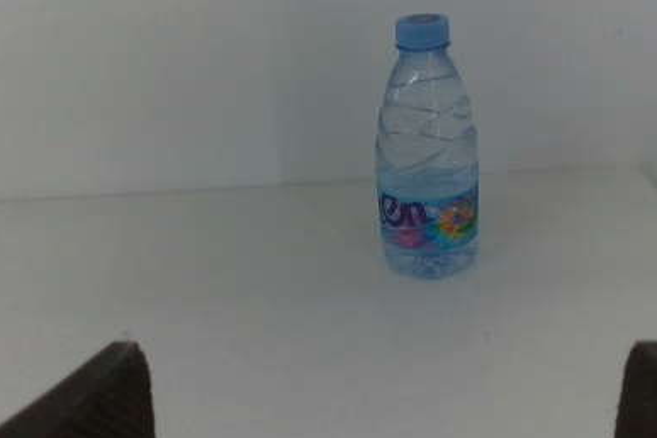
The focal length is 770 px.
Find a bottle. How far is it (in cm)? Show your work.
Position in the image: (425, 145)
Opposite edges: (426, 14), (426, 277)
Apparent size = 277 - 14 = 263 px
True size ~ 16.6 cm
Depth = focal length * true size / apparent size = 770 * 16.6 / 263 = 48.6 cm
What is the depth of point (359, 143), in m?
0.65
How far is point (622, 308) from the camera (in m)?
0.47
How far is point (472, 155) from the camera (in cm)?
48.3
